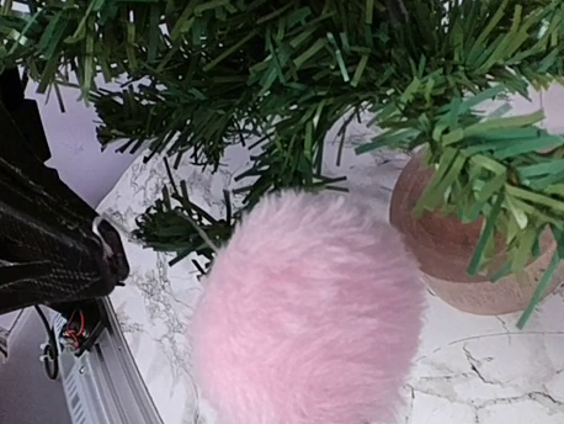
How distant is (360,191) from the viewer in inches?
13.25

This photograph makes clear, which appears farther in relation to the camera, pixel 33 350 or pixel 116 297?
pixel 33 350

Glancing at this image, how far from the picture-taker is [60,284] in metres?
0.094

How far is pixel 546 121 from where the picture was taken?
258 millimetres

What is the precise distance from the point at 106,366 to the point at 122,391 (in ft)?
0.174

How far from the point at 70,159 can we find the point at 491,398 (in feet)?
2.356

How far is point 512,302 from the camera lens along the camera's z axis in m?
0.199

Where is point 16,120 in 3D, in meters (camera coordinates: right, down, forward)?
(-0.109, -0.036, 0.148)

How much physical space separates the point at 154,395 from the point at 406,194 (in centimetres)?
28.7

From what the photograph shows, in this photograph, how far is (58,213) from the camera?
0.288 feet

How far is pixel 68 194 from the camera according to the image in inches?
3.66

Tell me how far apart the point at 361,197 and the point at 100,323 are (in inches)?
13.72

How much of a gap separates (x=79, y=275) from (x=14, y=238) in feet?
0.062

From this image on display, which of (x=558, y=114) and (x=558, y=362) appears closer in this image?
(x=558, y=362)

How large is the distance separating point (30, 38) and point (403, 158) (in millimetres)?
288

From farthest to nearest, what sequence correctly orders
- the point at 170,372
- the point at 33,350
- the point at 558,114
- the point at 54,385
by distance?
the point at 33,350, the point at 54,385, the point at 170,372, the point at 558,114

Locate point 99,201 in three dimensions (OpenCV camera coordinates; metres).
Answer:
(-0.339, -0.018, 0.738)

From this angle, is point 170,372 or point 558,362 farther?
point 170,372

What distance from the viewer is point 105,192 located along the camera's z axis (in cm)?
73.8

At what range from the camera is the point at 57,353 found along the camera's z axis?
1.722ft

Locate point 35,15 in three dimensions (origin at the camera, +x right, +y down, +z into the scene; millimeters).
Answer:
(-62, -47, 85)

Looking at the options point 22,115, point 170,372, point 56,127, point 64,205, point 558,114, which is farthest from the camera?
point 56,127

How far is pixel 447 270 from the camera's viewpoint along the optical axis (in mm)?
200
